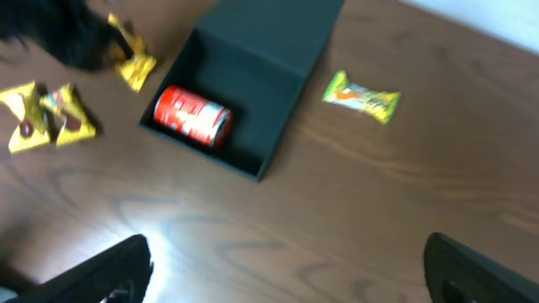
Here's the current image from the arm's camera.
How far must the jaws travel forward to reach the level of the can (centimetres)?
34.9
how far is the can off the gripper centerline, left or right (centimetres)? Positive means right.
-14.6
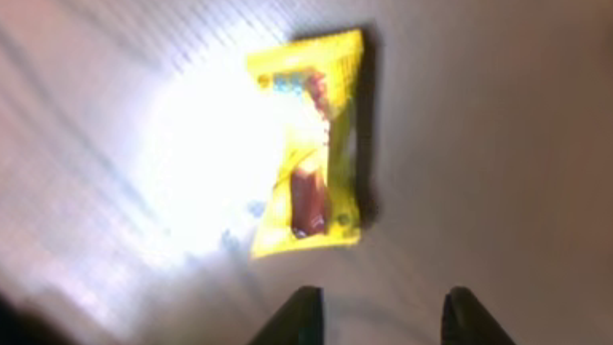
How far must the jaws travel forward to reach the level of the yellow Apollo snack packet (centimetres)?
15.3
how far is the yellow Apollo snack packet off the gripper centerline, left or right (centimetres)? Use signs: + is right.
-3.3
